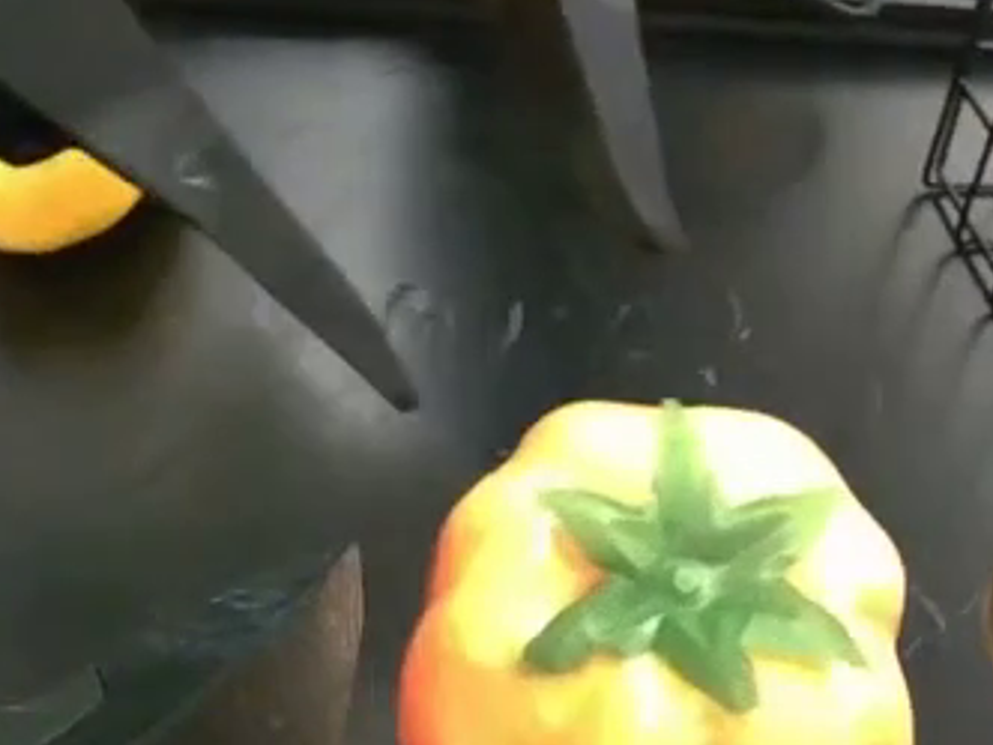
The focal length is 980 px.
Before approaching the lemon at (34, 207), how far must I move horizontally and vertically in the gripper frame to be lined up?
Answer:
Move the gripper 134 mm to the left and 26 mm up.
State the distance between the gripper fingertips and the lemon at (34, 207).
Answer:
It measures 181 mm.
